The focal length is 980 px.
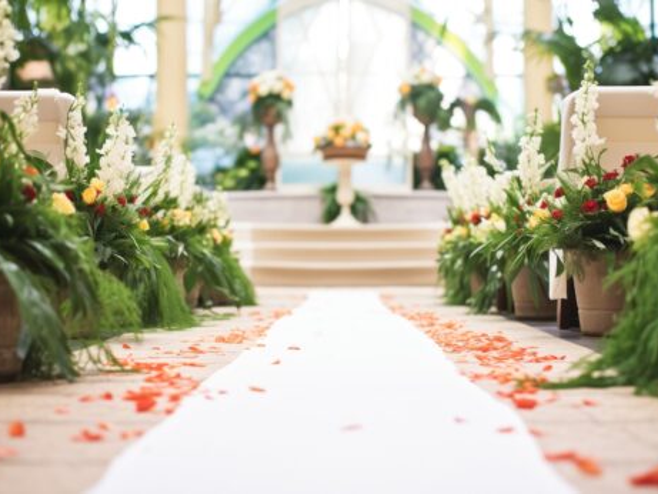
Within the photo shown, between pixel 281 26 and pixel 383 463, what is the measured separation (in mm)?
12588

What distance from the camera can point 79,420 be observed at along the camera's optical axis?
6.67 ft

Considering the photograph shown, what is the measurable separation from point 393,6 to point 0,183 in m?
12.4

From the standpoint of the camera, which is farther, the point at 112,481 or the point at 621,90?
the point at 621,90

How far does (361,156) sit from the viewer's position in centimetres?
1125

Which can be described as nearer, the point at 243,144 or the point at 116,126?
the point at 116,126

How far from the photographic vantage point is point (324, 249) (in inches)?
396

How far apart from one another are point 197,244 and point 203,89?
10.3 meters

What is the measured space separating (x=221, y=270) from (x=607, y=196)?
2.54m

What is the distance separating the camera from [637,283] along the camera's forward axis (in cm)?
236

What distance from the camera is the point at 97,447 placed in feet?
5.80

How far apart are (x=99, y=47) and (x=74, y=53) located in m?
0.27

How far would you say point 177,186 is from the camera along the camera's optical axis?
506 centimetres

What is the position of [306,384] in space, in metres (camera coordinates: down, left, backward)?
(0.36, 0.06, -2.60)

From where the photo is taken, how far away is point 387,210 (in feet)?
40.0

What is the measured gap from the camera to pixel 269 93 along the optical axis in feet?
39.4

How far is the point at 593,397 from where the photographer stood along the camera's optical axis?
228 centimetres

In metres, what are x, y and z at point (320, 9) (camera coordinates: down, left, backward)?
(-3.42, 0.12, -14.17)

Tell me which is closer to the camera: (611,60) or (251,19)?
(611,60)

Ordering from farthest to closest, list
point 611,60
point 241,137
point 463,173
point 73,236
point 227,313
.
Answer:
point 241,137
point 611,60
point 463,173
point 227,313
point 73,236

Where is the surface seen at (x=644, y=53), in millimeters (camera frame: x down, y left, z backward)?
(-1657, -2702, -8386)

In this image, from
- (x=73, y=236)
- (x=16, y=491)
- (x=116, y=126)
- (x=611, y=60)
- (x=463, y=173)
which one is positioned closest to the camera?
(x=16, y=491)

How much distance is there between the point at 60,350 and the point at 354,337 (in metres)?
1.79
